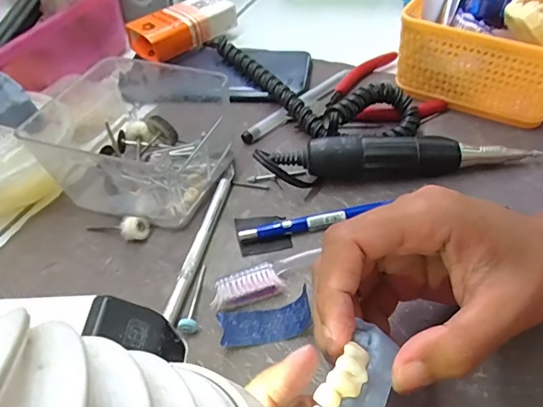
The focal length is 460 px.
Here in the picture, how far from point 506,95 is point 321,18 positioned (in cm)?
27.6

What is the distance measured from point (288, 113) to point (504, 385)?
25.6cm

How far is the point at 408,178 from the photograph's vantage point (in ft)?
1.041

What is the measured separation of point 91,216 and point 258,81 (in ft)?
0.567

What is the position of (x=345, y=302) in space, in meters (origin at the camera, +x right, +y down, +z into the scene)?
(0.027, 0.037, 0.168)

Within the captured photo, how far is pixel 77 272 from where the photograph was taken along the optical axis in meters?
0.301

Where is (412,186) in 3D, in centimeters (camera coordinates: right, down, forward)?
(9.9, -1.2, 31.9)

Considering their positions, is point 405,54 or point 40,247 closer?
point 40,247

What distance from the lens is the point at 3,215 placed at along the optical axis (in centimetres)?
34.2

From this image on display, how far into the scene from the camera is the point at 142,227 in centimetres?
31.0

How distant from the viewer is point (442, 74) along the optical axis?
36.7cm

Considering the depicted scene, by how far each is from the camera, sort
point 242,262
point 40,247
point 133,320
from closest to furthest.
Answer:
point 133,320
point 242,262
point 40,247

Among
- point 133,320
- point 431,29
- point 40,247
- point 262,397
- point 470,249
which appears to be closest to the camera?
point 262,397

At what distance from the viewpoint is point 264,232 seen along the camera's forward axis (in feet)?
0.973

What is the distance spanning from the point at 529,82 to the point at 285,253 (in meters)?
0.221

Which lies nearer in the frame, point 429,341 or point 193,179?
point 429,341

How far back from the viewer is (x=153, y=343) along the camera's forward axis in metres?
0.201

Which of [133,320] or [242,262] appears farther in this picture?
[242,262]

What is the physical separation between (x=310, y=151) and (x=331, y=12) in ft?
0.980

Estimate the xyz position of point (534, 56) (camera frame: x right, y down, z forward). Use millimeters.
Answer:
(186, -104, 317)

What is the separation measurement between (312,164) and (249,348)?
0.132 meters

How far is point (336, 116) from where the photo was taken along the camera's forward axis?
0.334 meters

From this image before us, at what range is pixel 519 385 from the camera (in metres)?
0.209
